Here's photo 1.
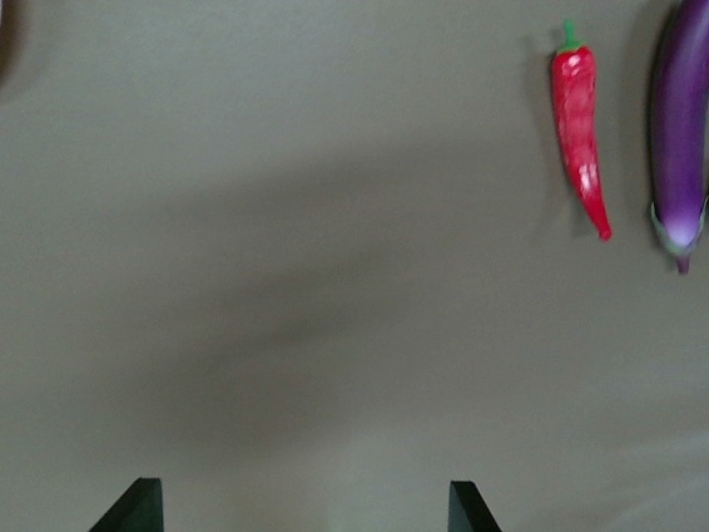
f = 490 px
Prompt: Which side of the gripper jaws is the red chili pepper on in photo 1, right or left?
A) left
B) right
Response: B

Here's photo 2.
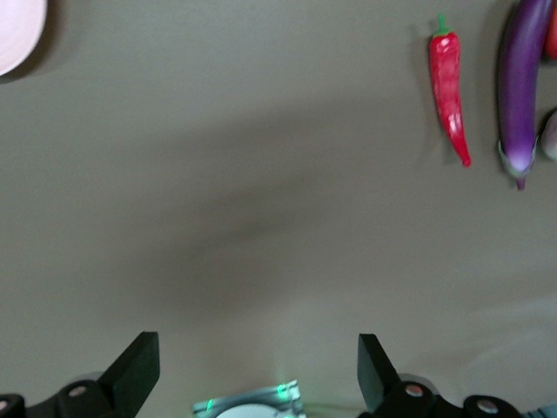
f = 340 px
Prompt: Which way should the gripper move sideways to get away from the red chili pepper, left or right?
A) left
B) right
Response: A

